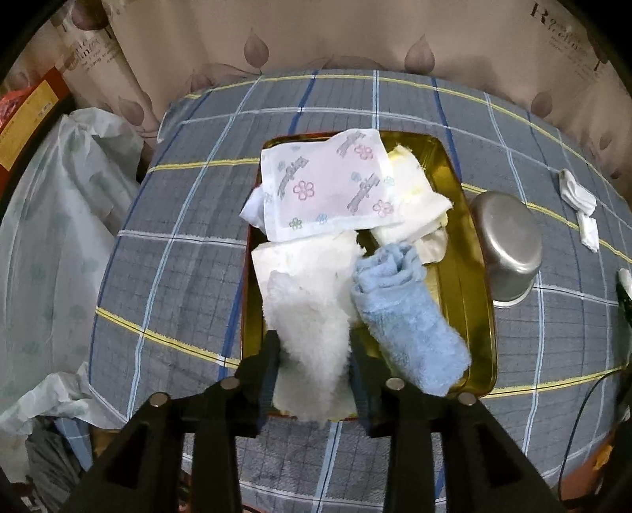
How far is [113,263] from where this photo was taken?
0.241 m

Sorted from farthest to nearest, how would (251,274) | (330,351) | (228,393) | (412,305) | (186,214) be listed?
(186,214) → (251,274) → (412,305) → (330,351) → (228,393)

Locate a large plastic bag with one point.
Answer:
[59,217]

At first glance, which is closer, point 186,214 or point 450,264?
point 450,264

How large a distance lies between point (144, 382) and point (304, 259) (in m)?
0.212

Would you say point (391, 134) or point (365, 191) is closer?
point (365, 191)

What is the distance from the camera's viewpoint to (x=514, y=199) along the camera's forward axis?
17.0 centimetres

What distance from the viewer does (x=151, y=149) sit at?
1.855 feet

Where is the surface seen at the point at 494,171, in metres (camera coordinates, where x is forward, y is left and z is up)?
(0.228, -0.237, 0.130)

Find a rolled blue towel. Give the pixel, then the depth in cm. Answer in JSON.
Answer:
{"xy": [403, 316], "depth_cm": 14.2}

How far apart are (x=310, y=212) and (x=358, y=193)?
1.41 inches

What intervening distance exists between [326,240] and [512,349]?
207mm

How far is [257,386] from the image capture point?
75 millimetres

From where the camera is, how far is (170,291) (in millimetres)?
219

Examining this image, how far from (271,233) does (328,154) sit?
0.070 meters

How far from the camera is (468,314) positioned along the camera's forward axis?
0.169m

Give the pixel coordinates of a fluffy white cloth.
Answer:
(308, 316)

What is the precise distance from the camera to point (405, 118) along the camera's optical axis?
0.865 feet

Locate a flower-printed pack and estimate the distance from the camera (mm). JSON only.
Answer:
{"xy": [328, 186], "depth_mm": 158}

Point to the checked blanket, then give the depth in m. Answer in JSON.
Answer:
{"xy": [178, 237], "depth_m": 0.240}

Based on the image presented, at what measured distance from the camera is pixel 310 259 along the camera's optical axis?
15.7 centimetres

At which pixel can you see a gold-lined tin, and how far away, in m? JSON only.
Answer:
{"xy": [466, 253], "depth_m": 0.170}

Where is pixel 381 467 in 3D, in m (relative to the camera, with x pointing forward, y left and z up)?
(0.145, -0.058, -0.162)
